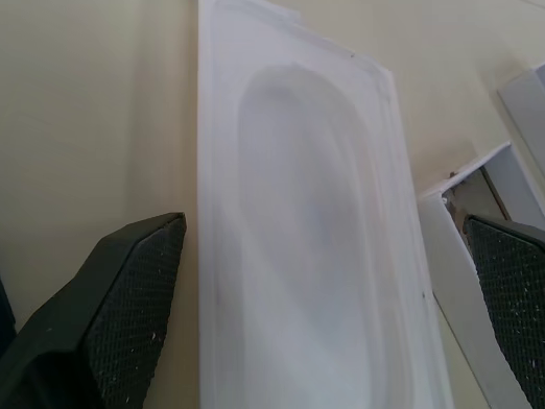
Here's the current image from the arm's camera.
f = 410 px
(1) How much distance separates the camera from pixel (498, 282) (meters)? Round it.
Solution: 0.09 m
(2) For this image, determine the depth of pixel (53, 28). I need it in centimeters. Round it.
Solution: 10 cm
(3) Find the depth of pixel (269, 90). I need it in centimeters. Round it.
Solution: 13 cm
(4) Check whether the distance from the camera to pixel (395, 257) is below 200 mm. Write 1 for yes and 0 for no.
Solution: 1
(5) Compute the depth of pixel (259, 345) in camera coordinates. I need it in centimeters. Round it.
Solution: 10 cm
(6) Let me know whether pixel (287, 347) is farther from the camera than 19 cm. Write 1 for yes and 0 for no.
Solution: 0
